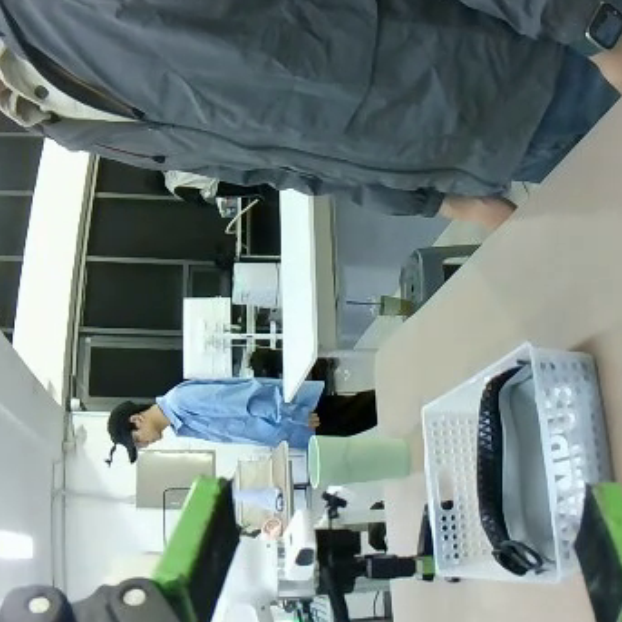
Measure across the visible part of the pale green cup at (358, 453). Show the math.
True size ≈ 7.5 cm
Edges: (358, 436), (358, 481)
Size in pixels = 481 - 436 = 45 px
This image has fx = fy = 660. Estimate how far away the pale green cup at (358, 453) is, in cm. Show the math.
Depth = focal length * true size / size in pixels = 660 * 7.5 / 45 = 110.0 cm
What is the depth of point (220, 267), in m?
5.59
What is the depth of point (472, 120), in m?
0.66
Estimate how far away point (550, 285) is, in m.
0.66
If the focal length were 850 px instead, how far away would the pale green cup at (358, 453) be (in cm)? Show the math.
Depth = focal length * true size / size in pixels = 850 * 7.5 / 45 = 141.7 cm
